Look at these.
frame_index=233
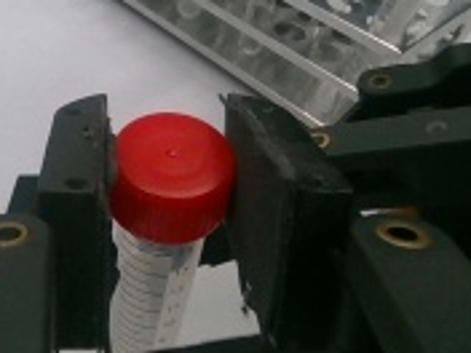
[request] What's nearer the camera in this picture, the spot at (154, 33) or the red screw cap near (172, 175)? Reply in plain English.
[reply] In the comparison between the spot at (154, 33) and the red screw cap near (172, 175), the closer to the camera is the red screw cap near (172, 175).
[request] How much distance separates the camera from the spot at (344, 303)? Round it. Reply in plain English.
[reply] Measured from the camera, the spot at (344, 303) is 0.08 m away.
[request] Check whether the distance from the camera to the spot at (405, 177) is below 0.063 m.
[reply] No
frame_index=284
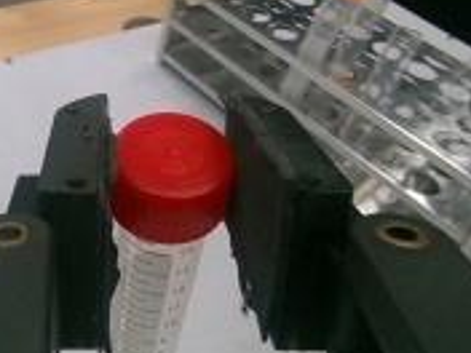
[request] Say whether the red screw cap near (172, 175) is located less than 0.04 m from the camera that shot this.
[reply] No
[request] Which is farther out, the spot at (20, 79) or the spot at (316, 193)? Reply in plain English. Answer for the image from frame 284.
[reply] From the camera's viewpoint, the farther of the spot at (20, 79) and the spot at (316, 193) is the spot at (20, 79).
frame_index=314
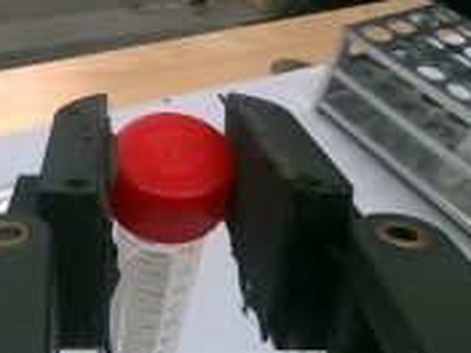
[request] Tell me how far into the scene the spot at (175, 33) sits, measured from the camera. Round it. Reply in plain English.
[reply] Judging by eye, the spot at (175, 33) is 1.84 m from the camera.
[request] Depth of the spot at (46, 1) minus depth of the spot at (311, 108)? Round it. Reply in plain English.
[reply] From the camera, the spot at (46, 1) is more distant than the spot at (311, 108) by 1.37 m.
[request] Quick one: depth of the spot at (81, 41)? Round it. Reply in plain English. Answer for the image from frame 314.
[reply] The spot at (81, 41) is at a depth of 1.69 m.
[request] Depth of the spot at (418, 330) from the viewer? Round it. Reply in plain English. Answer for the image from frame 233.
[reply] The distance from the camera to the spot at (418, 330) is 0.06 m.
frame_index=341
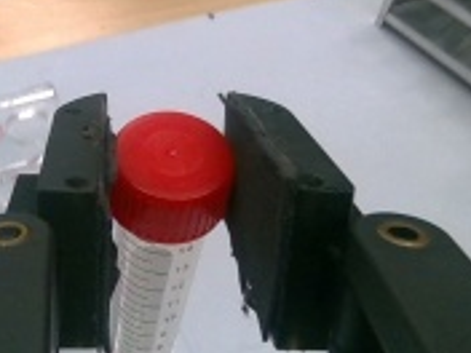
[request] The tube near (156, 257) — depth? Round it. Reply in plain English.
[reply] From the viewpoint of this photo, the tube near (156, 257) is 0.09 m away.
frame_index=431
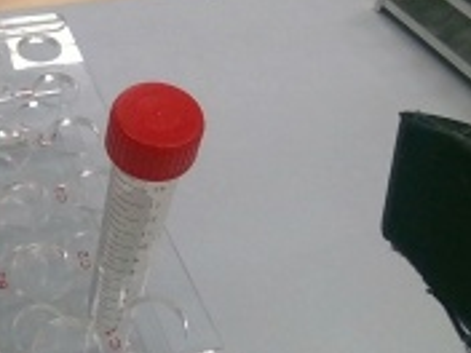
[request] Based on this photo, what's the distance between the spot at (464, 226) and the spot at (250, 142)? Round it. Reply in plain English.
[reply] The Euclidean distance from the spot at (464, 226) to the spot at (250, 142) measures 0.22 m.
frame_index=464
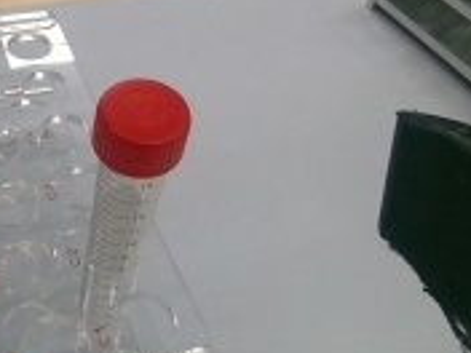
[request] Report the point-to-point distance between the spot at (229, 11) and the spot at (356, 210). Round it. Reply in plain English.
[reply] Going straight from the spot at (229, 11) to the spot at (356, 210) covers 0.17 m.
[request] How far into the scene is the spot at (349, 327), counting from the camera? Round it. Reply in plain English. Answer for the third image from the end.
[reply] Judging by eye, the spot at (349, 327) is 0.08 m from the camera.
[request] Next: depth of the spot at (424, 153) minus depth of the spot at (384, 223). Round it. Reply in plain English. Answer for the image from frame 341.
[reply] The depth offset of the spot at (424, 153) relative to the spot at (384, 223) is 0.26 m.
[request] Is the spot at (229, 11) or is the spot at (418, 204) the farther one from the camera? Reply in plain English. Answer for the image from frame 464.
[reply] Comparing how far the spot at (229, 11) and the spot at (418, 204) are from the camera, the farther is the spot at (229, 11).
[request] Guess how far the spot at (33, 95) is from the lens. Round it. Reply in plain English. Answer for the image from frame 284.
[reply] The camera sees the spot at (33, 95) at a depth of 0.38 m.
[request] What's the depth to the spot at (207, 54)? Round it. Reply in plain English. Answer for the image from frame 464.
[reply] Judging by eye, the spot at (207, 54) is 0.35 m from the camera.
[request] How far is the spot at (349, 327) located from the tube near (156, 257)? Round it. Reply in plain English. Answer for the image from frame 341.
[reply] In the real scene, the spot at (349, 327) and the tube near (156, 257) are separated by 0.03 m, point to point.
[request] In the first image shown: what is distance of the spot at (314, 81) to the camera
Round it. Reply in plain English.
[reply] The depth of the spot at (314, 81) is 0.33 m.
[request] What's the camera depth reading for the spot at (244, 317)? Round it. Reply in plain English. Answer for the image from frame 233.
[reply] The distance between the camera and the spot at (244, 317) comes out to 0.25 m.
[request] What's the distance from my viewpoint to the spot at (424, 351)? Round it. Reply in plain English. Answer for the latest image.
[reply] From where the picture was taken, the spot at (424, 351) is about 0.26 m away.
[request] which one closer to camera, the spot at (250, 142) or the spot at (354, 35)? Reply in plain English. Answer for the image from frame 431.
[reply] Of the spot at (354, 35) and the spot at (250, 142), the one nearer the lens is the spot at (250, 142).
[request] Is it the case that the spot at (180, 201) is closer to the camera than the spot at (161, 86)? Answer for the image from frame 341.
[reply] Yes
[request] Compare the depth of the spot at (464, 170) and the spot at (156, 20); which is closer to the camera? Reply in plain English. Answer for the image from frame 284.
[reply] Of the two, the spot at (464, 170) and the spot at (156, 20), the one nearest the camera is the spot at (464, 170).
